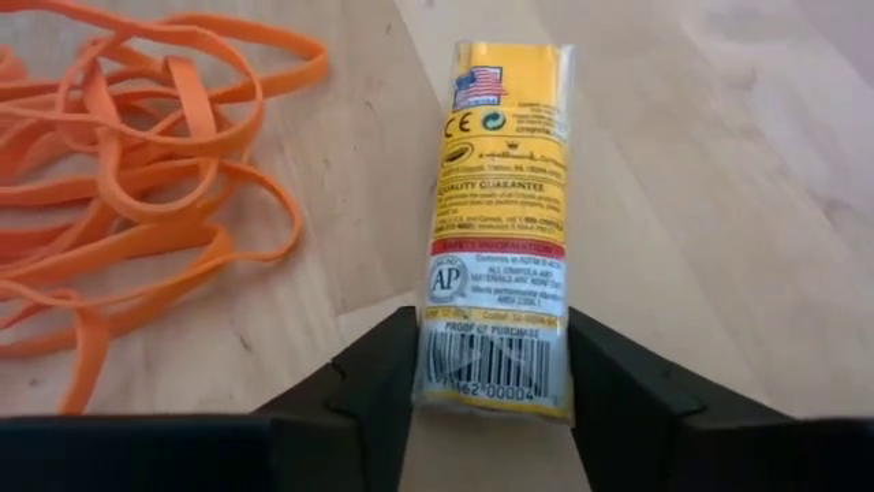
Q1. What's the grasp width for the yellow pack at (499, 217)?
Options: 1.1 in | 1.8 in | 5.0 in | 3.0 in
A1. 1.1 in

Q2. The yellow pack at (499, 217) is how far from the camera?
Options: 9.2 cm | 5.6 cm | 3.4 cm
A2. 9.2 cm

